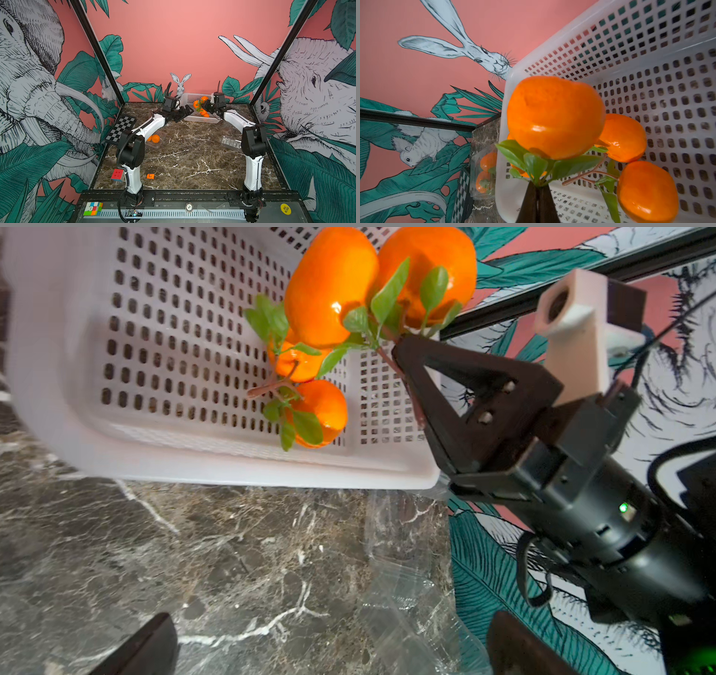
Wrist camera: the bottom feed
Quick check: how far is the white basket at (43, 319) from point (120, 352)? I get 111 mm.
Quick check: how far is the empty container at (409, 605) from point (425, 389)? I get 398 mm.
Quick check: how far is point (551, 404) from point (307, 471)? I get 141 mm.
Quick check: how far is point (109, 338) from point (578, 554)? I get 314 mm.
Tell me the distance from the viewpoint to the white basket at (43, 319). It's about 104 mm away.
